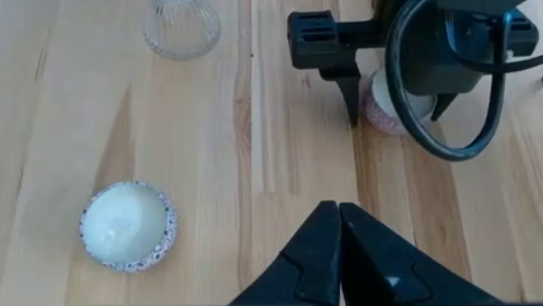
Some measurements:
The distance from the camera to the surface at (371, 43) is 29.4 cm.
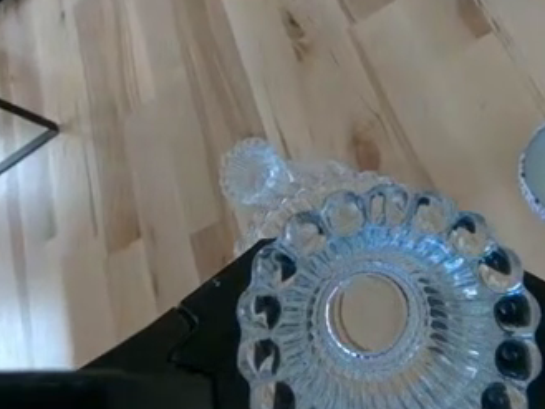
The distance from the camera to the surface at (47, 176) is 52.8 cm.
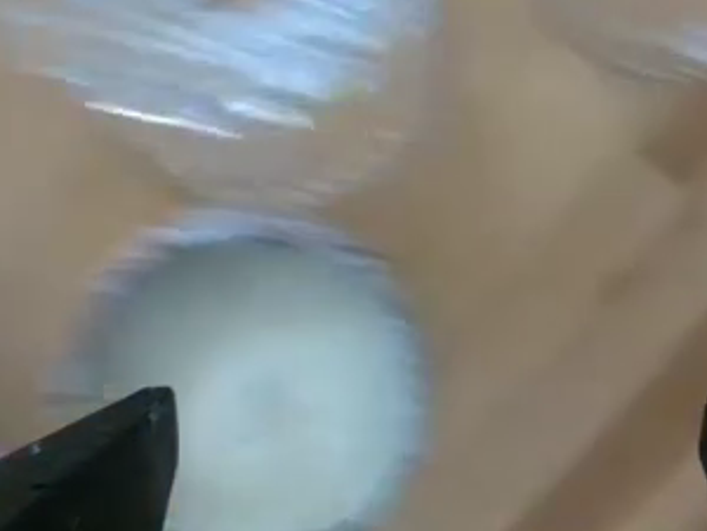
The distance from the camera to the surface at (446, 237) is 29.8 cm.
